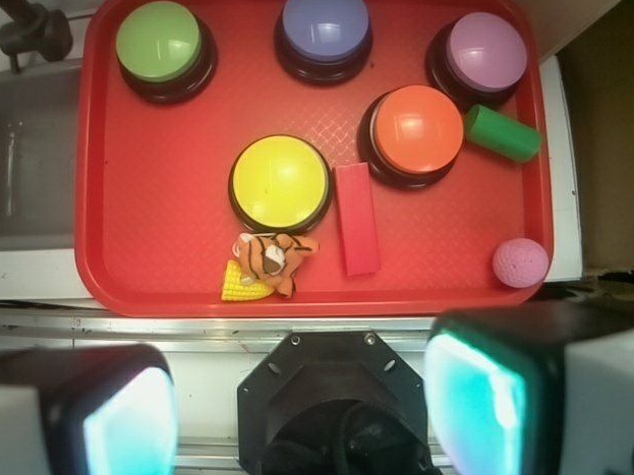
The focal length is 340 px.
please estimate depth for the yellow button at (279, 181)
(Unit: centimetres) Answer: 25.5 cm
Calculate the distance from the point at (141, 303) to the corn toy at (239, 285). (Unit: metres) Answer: 0.083 m
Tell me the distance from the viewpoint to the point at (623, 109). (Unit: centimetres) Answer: 27.7 cm
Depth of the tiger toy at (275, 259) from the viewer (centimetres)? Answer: 25.1 cm
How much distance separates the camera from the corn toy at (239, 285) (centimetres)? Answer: 25.9 cm
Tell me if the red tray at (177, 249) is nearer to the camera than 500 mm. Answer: yes
